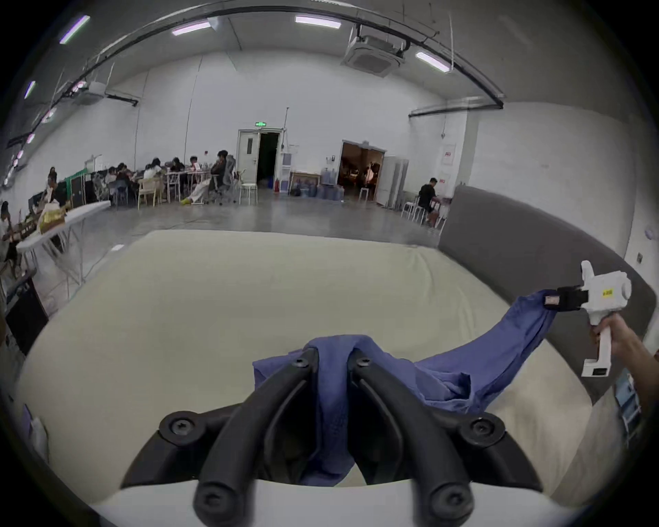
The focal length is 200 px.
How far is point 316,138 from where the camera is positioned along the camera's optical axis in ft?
18.31

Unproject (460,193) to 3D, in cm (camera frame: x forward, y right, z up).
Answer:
(105.3, 85.9, 46.9)

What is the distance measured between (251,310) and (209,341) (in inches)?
5.92

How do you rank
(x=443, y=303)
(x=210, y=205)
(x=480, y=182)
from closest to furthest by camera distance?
(x=443, y=303), (x=210, y=205), (x=480, y=182)

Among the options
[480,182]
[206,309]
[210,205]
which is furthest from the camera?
[480,182]

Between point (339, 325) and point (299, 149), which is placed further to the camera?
point (299, 149)

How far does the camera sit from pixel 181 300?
460 millimetres

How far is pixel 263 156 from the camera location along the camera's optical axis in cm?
561.5

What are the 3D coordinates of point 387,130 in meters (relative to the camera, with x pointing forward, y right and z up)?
(5.763, 2.057, 4.802)

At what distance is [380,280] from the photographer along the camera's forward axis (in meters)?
0.80

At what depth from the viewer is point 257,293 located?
1.882ft

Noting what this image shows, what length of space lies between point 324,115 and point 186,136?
4.76 metres

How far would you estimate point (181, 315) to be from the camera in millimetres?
412

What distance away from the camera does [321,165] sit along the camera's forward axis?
603.3cm

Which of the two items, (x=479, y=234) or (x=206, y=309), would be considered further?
(x=479, y=234)

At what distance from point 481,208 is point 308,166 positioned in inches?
239.46

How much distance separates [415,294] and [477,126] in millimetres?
8637

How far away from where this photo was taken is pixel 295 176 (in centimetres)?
577.1

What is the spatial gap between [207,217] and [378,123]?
627.1 cm

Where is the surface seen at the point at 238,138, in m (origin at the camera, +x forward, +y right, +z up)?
(5.042, -2.983, 4.090)

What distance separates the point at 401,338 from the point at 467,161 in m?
8.15

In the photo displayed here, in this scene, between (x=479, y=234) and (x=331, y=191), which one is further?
(x=331, y=191)

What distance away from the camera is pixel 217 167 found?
10.979 ft
